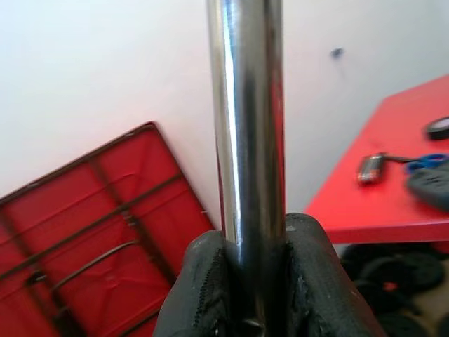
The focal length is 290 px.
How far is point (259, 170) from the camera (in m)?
0.072
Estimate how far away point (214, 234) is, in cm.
8.3
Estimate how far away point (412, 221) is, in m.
0.382
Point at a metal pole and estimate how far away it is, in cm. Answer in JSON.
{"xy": [245, 27], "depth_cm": 6.9}
